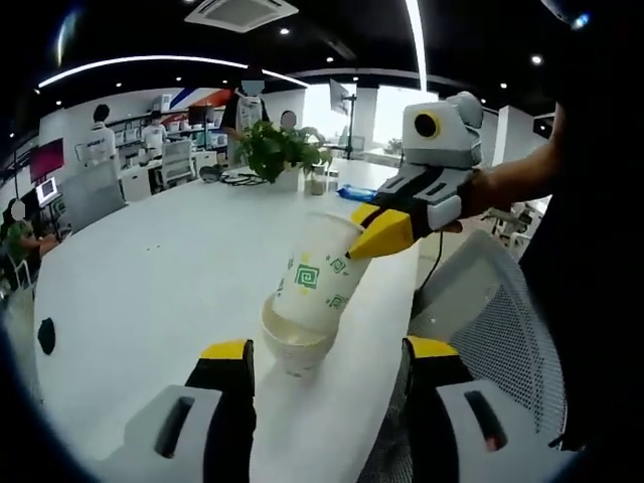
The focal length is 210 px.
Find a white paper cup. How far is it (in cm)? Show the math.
Pixel: (318, 284)
Opposite edges: (290, 257), (355, 286)
Size in pixels = √((355 − 290)² + (286 − 257)²) = 71 px
True size ≈ 5.4 cm
Depth = focal length × true size / size in pixels = 210 × 5.4 / 71 = 16.0 cm
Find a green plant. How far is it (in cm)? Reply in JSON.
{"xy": [272, 150], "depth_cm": 71.3}
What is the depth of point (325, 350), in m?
0.18
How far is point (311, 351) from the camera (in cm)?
16.7
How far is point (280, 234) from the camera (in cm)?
54.6
